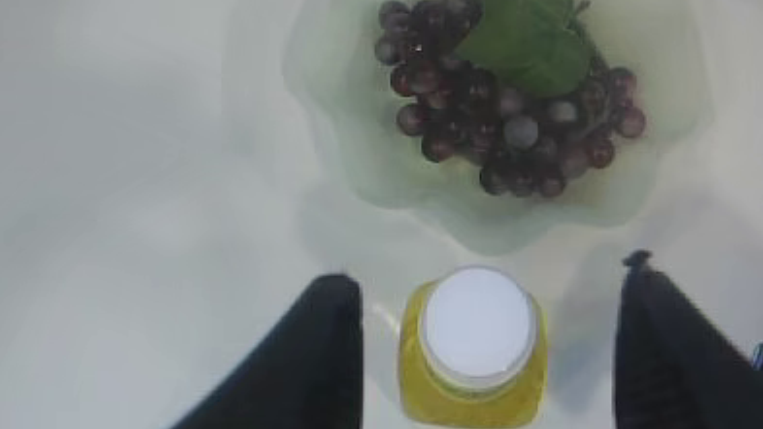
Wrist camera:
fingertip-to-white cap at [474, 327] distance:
8.3 inches
